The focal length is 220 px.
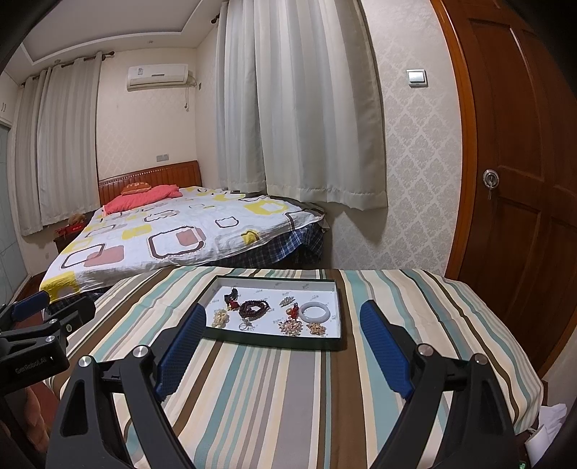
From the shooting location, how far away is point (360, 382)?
29.7cm

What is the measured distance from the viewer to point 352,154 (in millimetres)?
858

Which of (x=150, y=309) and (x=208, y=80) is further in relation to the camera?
(x=208, y=80)

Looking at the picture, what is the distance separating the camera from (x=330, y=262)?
131.4 cm

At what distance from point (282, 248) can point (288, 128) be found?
65.5cm

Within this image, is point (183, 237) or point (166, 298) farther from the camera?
point (183, 237)

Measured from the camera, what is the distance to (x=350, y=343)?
38.5 centimetres

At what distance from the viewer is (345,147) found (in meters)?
0.878

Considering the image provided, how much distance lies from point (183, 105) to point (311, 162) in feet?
8.038

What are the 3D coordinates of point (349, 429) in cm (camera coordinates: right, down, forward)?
(9.6, 25.6, 21.9)

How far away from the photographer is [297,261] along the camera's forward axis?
1.199 meters

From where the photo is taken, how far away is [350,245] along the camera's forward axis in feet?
3.780

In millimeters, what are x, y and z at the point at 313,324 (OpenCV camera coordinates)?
(65, 163, 439)

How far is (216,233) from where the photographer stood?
0.993 m

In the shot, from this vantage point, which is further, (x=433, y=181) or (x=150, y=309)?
(x=433, y=181)

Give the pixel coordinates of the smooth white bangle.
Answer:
(315, 312)

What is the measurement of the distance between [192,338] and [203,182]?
9.779 ft

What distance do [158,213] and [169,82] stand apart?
6.837 ft
